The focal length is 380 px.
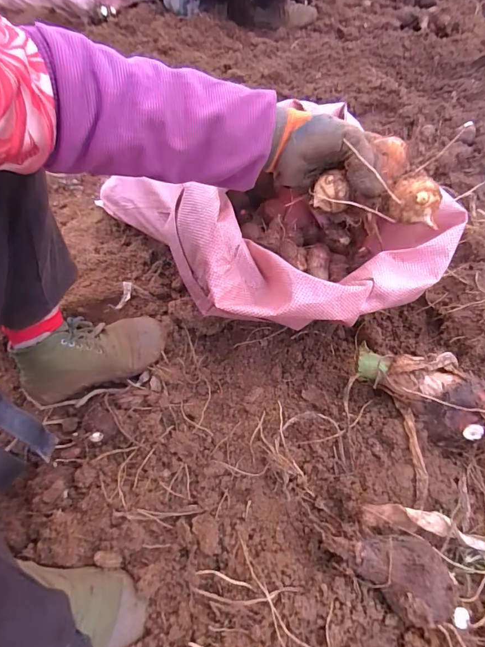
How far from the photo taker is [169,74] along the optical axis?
32.2 cm

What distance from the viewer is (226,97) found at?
0.337 m

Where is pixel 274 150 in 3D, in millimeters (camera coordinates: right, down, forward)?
(32, -170, 366)

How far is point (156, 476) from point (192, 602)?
6.17 inches

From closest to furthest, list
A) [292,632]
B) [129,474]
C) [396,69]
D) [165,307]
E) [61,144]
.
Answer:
1. [61,144]
2. [292,632]
3. [129,474]
4. [165,307]
5. [396,69]

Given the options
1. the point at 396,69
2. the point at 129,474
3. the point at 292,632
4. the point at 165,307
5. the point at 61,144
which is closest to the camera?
the point at 61,144

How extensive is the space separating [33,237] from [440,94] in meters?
1.105

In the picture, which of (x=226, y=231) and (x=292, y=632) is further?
(x=226, y=231)

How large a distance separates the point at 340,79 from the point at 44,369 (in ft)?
3.318

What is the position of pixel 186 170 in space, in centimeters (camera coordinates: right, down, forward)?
(-5.3, -14.6, 35.7)

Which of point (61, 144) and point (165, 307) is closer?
point (61, 144)

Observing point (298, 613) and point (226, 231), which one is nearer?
point (298, 613)

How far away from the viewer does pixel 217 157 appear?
13.85 inches

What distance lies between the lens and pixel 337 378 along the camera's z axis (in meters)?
0.634

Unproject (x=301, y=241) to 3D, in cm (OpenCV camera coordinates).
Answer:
(11.5, -15.8, 72.2)

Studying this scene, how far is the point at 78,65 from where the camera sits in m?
0.281

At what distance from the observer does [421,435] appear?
518 millimetres

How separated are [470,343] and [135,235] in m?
0.665

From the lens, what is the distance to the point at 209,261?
18.80 inches

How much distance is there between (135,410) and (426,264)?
0.482 meters

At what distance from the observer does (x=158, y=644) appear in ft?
1.454

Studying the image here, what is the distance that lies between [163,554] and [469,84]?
125.4 cm

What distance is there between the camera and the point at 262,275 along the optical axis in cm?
55.0
